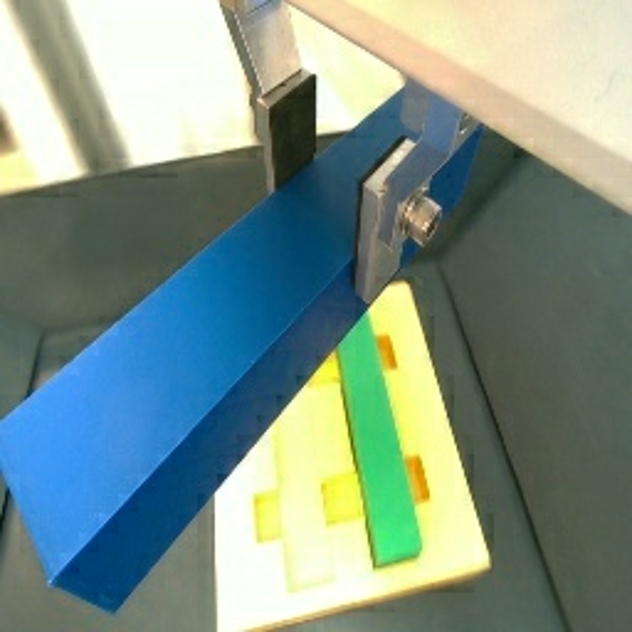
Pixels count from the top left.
(1) Checking: how far is point (388,240) from my camera right now?
Solution: approx. 11.6cm
(2) At what distance from the camera does point (72,317) appear?
Solution: approx. 48.5cm
(3) Find the depth of point (546,415).
Solution: approx. 38.3cm
(4) From the camera, how far is point (228,378)?
Solution: approx. 10.3cm
(5) Distance, point (388,240) to point (546,415)?
Solution: approx. 35.5cm
(6) Along the viewing direction, how far away is point (33,28)?
Solution: approx. 39.7cm
(7) How far from point (228,378) is point (514,460)?
Solution: approx. 39.1cm
(8) Guess how far point (514,460) is from the lens.
Solution: approx. 39.9cm
